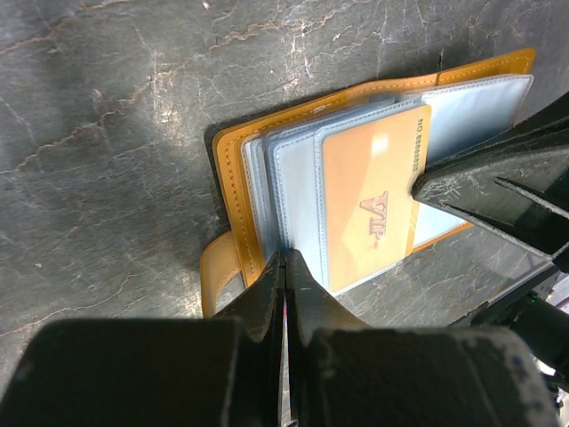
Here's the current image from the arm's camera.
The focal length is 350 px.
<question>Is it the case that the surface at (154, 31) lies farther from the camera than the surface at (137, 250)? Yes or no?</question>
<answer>No.</answer>
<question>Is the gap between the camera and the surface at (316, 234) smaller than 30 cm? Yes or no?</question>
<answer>Yes.</answer>
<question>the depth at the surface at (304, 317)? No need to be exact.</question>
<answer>About 8 cm.</answer>
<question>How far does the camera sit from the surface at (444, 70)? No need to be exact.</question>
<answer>About 16 cm.</answer>
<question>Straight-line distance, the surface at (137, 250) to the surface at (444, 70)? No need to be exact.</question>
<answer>About 15 cm.</answer>
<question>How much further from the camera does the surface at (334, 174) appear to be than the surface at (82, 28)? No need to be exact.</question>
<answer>About 5 cm.</answer>
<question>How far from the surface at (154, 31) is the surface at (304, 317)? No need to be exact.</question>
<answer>About 9 cm.</answer>
